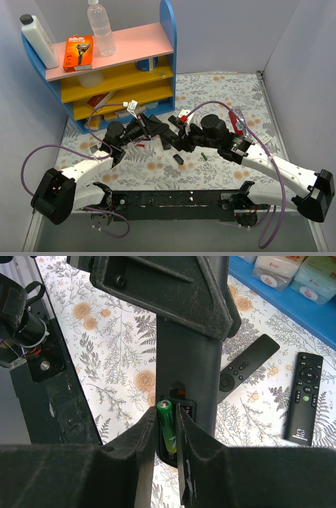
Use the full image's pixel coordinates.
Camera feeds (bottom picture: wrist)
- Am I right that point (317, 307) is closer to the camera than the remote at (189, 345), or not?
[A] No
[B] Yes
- [A] No
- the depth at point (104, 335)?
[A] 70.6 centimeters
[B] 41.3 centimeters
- [B] 41.3 centimeters
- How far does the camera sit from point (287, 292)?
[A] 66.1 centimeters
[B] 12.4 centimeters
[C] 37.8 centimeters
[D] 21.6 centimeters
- [C] 37.8 centimeters
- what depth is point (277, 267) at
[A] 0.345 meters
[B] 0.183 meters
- [A] 0.345 meters
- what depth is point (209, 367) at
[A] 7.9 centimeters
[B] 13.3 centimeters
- [B] 13.3 centimeters
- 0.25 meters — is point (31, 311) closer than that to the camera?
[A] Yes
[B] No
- [B] No
